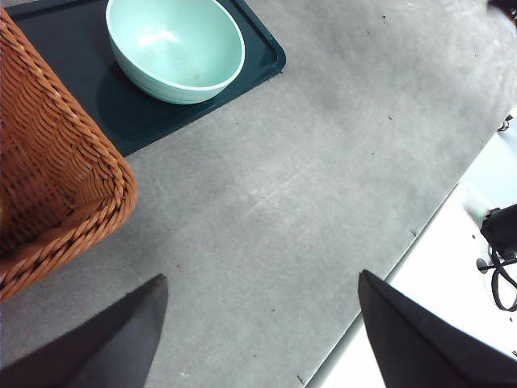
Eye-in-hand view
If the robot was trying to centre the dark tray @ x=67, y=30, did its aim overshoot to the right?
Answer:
yes
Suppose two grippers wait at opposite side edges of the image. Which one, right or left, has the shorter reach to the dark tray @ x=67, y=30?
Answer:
left
